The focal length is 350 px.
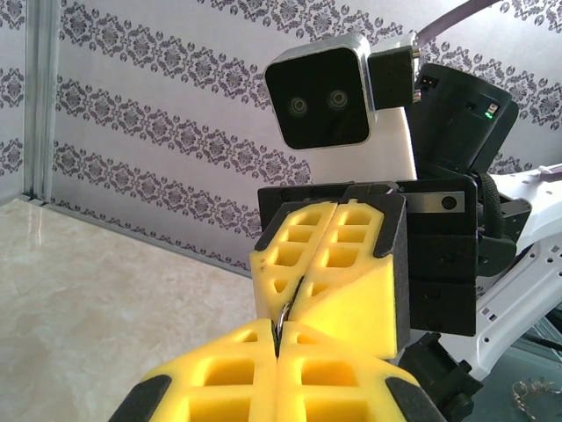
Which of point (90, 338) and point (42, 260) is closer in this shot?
point (90, 338)

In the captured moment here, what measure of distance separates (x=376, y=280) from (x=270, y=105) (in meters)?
0.583

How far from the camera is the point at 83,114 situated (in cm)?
68.6

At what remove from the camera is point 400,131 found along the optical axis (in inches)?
6.01

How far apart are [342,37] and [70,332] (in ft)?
1.603

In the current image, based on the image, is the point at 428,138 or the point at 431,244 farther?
the point at 428,138

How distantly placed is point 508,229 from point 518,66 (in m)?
0.479

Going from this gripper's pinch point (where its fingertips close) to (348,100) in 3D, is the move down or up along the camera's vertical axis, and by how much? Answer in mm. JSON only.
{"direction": "up", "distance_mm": 82}

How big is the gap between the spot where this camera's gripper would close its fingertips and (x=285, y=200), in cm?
9.3

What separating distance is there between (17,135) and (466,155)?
778 millimetres

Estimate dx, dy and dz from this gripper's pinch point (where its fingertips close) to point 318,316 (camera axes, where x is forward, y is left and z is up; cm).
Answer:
(0.4, -1.1, 0.5)

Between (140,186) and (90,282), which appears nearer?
(90,282)

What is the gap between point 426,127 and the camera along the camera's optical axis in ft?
0.686

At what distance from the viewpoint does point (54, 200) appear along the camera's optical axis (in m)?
0.771

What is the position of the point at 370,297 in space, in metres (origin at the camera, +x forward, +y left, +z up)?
(0.103, -0.028, -0.025)

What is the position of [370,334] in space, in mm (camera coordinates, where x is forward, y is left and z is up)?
(104, -29, -36)

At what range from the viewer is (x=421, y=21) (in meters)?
0.563

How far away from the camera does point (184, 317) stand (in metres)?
0.541

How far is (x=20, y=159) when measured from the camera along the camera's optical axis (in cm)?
69.5

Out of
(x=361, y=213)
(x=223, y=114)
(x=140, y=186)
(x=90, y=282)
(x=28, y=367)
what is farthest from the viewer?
(x=140, y=186)

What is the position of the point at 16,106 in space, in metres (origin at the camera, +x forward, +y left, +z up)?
(0.640, 0.485, 0.200)

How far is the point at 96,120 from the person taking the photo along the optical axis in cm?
68.8

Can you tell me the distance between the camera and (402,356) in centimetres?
44.8

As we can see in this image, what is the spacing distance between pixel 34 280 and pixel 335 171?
0.527 metres

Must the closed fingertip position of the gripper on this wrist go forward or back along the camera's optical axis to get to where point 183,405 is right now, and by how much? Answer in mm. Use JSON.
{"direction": "back", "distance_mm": 37}

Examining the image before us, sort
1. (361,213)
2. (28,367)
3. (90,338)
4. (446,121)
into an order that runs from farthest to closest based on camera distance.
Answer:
(90,338) → (28,367) → (446,121) → (361,213)
